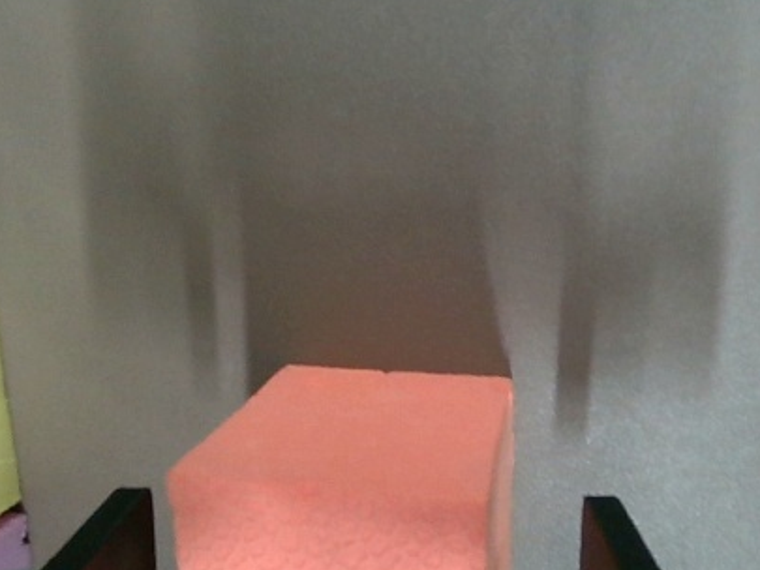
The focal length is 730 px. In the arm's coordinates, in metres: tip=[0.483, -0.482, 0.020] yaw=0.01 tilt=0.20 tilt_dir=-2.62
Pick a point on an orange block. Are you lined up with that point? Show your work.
Orange block: pixel (344, 531)
Going straight down, the gripper lands at: (369, 532)
Offset right in the image ≈ 0.006 m, ignoring height (the point only appears left of the landing spot because of the viewpoint)
Offset up in the image ≈ 0.026 m
Image right, in the arm's axes = (cos(yaw), sin(yaw)) = (cos(0.01), sin(0.01)) = (1.000, 0.010)
Image up, in the arm's axes = (-sin(yaw), cos(yaw)) = (-0.010, 1.000)
Move = offset right * image right + offset up * image up = 0.006 * (1.000, 0.010) + 0.026 * (-0.010, 1.000) = (0.006, 0.026) m
Goal = tip + move = (0.483, -0.482) + (0.006, 0.026) = (0.489, -0.456) m
Distance to move = sqrt(0.006^2 + 0.026^2) = 0.027 m
Lined up (within 0.02 m)? 0.027 >= 0.02, so no
